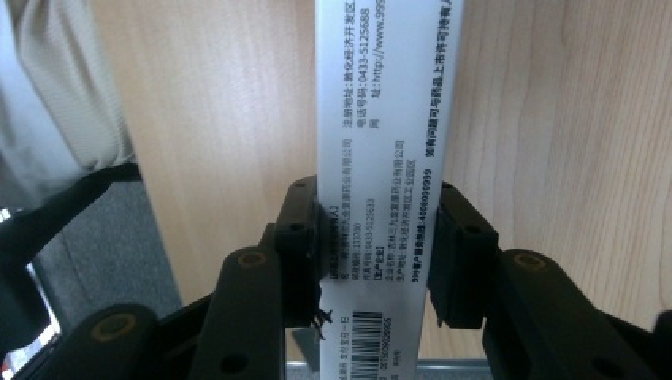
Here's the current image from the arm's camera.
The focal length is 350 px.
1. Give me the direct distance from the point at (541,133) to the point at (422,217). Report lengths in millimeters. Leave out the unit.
155
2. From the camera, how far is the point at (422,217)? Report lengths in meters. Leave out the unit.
0.087
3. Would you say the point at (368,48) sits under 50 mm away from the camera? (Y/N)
N.
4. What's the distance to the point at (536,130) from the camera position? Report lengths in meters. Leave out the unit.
0.199
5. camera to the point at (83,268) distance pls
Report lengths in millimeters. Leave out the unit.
1037
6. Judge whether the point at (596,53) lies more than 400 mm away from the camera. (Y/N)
N.
